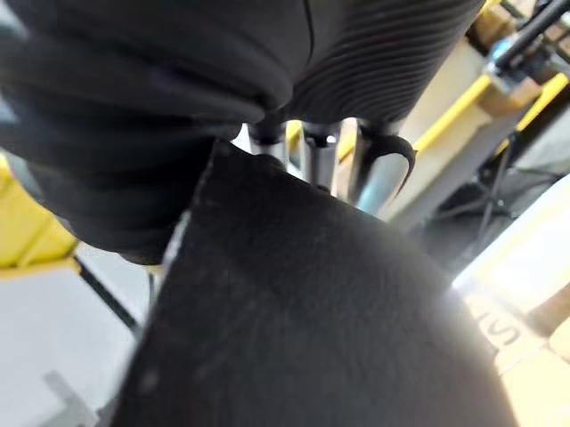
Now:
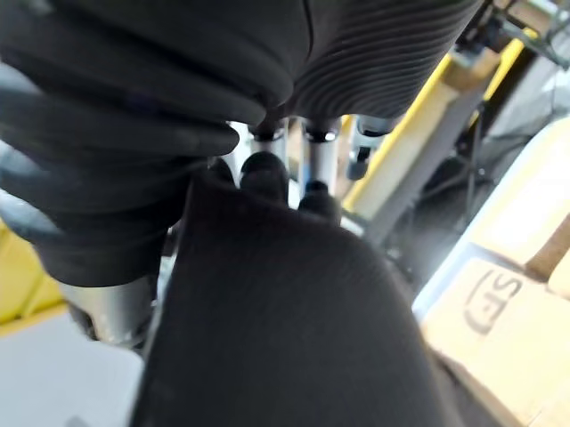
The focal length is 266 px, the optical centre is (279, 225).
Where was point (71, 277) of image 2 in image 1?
on the gripper
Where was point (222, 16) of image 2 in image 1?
on the gripper
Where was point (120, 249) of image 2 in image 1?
on the gripper
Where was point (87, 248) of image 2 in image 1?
on the gripper
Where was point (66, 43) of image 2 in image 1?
on the gripper
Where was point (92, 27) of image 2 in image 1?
on the gripper
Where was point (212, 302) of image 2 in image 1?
on the gripper
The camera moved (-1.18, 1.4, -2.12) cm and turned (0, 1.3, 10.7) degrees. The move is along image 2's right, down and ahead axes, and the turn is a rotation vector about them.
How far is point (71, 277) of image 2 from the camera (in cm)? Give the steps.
Same point in image 1: it moves with the camera, so can't triangulate
Estimated depth ≈ 7.4 cm
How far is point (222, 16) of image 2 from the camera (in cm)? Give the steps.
Same point in image 1: it moves with the camera, so can't triangulate
Estimated depth ≈ 4.3 cm
